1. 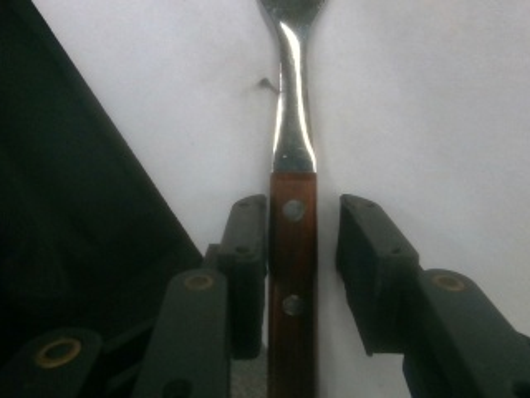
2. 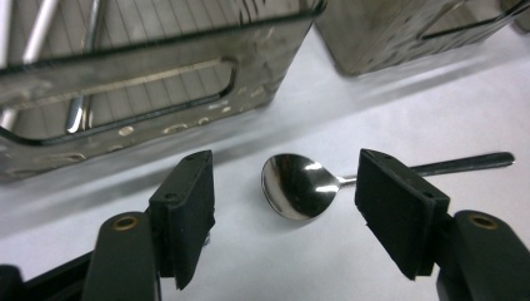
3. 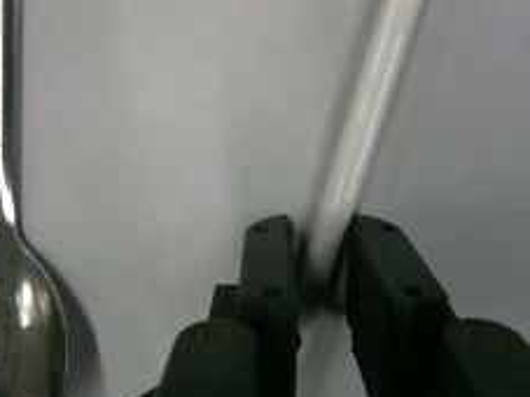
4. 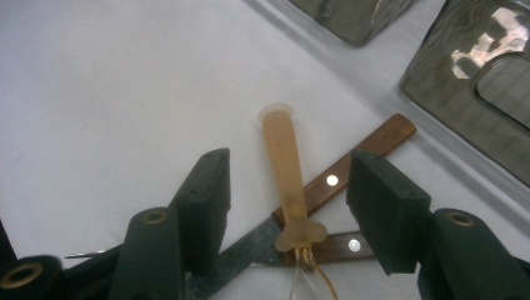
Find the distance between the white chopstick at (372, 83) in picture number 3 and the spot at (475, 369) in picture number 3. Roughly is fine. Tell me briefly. approx 62 millimeters
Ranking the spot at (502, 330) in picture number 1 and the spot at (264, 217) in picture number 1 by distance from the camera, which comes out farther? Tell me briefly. That's the spot at (264, 217) in picture number 1.
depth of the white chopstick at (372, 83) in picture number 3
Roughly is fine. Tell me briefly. I'd estimate 103 millimeters.
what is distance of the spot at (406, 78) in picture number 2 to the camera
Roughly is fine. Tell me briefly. The spot at (406, 78) in picture number 2 sits about 197 millimeters away.
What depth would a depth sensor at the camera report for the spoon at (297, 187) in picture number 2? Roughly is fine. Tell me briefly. I'd estimate 143 millimeters.
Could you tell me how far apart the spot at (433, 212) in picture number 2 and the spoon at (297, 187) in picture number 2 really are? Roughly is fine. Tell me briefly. My estimate is 79 millimeters.
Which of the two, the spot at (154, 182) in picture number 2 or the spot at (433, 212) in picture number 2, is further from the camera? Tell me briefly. The spot at (154, 182) in picture number 2 sits farther back.
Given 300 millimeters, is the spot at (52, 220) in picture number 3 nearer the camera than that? Yes
